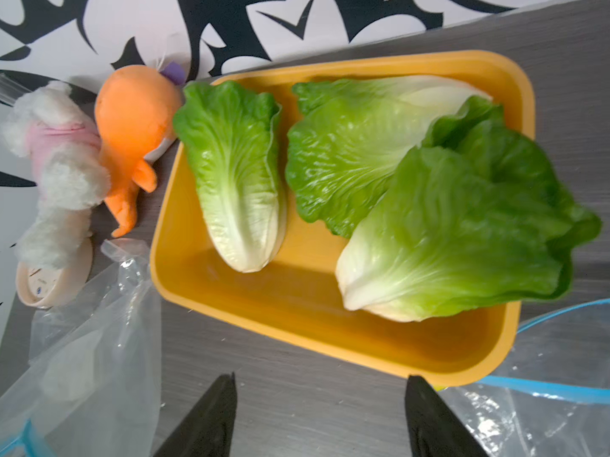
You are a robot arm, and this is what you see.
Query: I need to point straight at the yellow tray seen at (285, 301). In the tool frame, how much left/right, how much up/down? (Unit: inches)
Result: Left 1.9 inches / down 4.7 inches.
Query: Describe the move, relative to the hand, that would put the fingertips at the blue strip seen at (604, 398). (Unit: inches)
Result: Right 7.6 inches / down 4.0 inches / forward 2.7 inches.
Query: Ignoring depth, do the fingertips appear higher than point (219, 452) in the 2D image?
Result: Yes.
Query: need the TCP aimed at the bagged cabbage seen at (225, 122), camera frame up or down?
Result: Up.
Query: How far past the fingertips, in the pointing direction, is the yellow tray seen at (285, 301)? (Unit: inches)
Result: ~7.2 inches.
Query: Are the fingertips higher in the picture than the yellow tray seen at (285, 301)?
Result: No.
